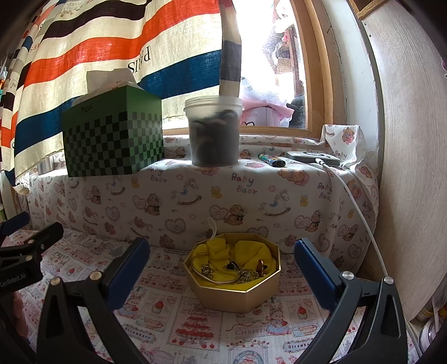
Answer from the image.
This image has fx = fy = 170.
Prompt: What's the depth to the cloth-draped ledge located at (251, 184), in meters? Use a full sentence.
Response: The depth of the cloth-draped ledge located at (251, 184) is 0.233 meters.

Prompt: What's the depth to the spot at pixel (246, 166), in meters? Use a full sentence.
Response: The depth of the spot at pixel (246, 166) is 0.246 meters.

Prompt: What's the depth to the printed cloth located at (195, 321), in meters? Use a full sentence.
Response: The depth of the printed cloth located at (195, 321) is 0.147 meters.

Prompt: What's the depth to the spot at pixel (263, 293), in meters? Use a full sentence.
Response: The depth of the spot at pixel (263, 293) is 0.160 meters.

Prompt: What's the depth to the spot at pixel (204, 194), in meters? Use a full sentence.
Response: The depth of the spot at pixel (204, 194) is 0.250 meters.

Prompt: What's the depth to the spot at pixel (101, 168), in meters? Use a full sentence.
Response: The depth of the spot at pixel (101, 168) is 0.225 meters.

